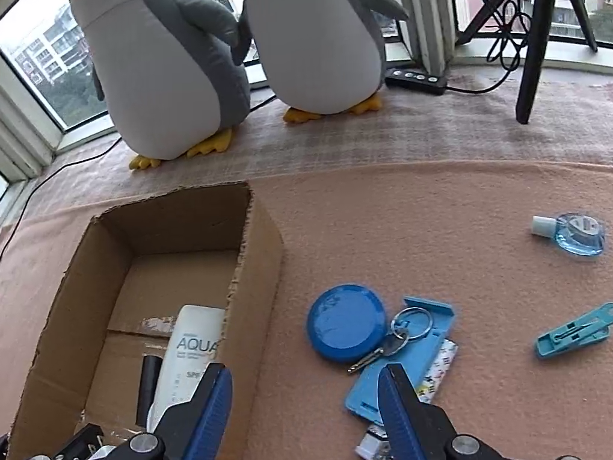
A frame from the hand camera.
If you subtract the horizontal image position of the round blue disc from that of the white cap at [542, 227], measured from the left edge, is the result positive?
A) yes
B) no
=> A) yes
With pixel rows counted downward from the top edge, which has the larger row number, the turquoise plastic clip or the white cap at [542, 227]?
A) the white cap
B) the turquoise plastic clip
=> B) the turquoise plastic clip
If only the right half of the picture were kept, would the turquoise plastic clip be cropped out?
A) yes
B) no
=> B) no
If this photo were rotated a quarter turn counterclockwise, would the white cap at [542, 227] end up below or above the round blue disc?
A) below
B) above
=> B) above
